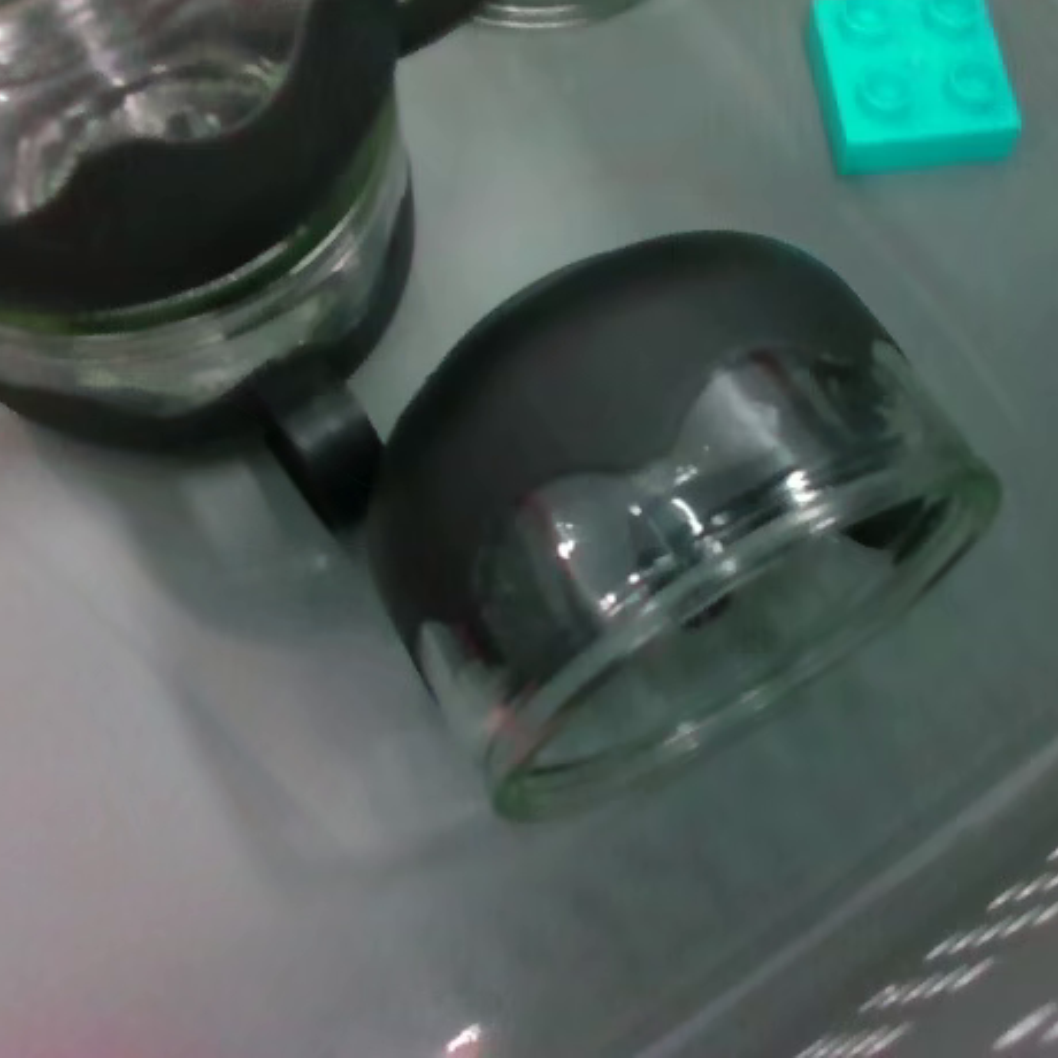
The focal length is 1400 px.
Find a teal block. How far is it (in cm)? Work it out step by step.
Location: (914, 74)
Edge pixels: (818, 87), (1003, 66)
Span in the image = sqrt((1003 - 818)^2 + (87 - 66)^2) = 186 px
Actual span ≈ 3.2 cm
Distance = focal length * actual span / span in the image = 1400 * 3.2 / 186 = 24.1 cm
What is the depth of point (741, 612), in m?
0.213
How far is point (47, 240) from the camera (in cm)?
15.0
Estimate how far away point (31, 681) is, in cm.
20.6
